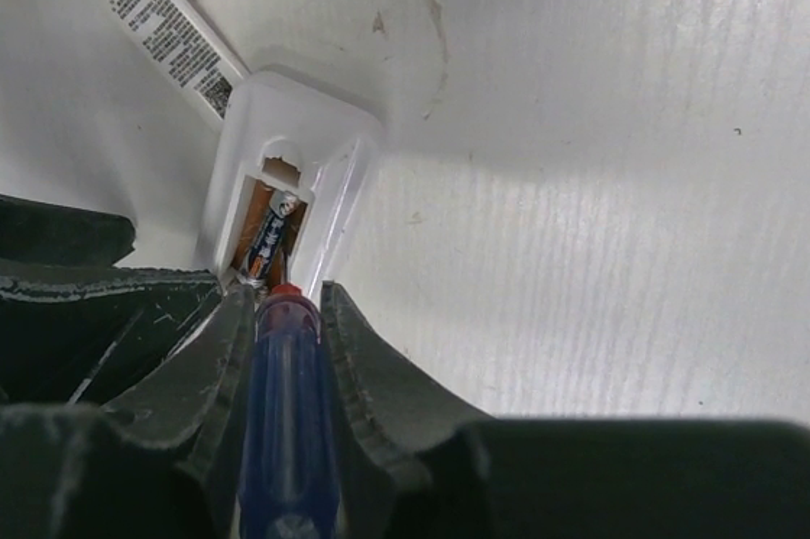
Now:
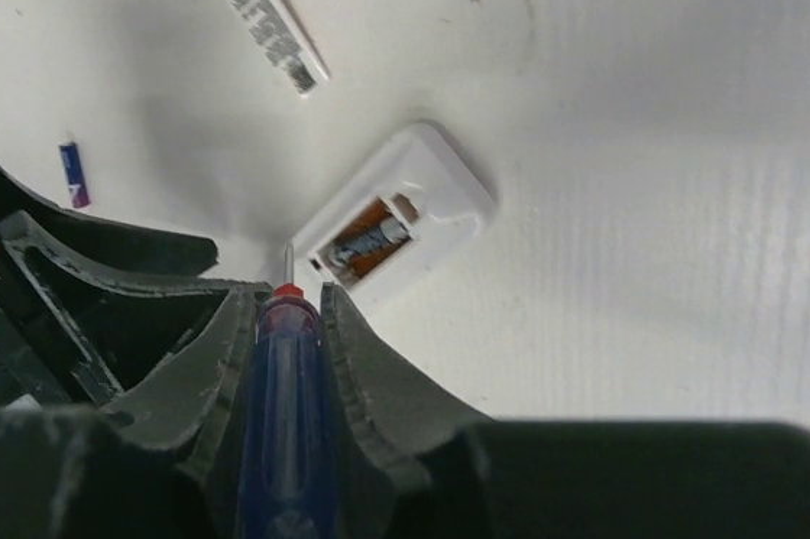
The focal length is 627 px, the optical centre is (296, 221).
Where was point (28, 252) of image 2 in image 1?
moved
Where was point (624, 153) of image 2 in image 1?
[532, 210]
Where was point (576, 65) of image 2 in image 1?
[490, 114]
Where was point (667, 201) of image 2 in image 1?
[572, 261]
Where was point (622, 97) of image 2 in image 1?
[537, 153]
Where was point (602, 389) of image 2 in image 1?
hidden
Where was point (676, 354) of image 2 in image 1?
[565, 404]
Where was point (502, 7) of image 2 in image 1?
[410, 40]
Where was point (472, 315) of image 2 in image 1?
hidden
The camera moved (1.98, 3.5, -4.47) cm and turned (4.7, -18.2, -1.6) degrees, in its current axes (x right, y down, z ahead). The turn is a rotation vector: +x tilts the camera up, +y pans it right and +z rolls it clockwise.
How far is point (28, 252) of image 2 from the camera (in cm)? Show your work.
Match in image 1: it moved, so can't triangulate
Depth ≈ 20.9 cm
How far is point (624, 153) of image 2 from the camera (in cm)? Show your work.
Match in image 1: (532, 210)
Lens distortion: small
With the camera's turn undone = (532, 210) rotated by (-4.7, 18.2, 1.6) degrees = (801, 276)
Disparity in x = 801 - 624 = 177 px
Pixels from centre = 801 - 296 = 505 px
Depth = (focal length × move right - pixels from centre × move ahead) / disparity = (627 × 1.98 - 505 × (-4.47)) / 177 = (1241.46 - (-2257.35)) / 177 = 3498.81 / 177 = 19.8 cm
